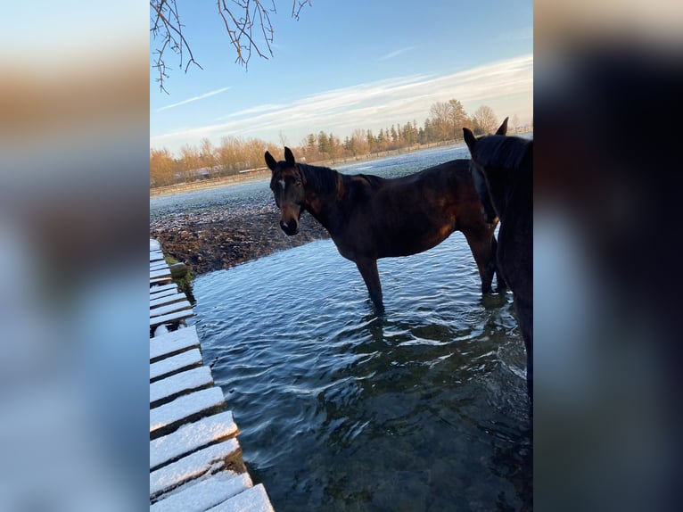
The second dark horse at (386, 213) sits 13.2 feet from the camera.
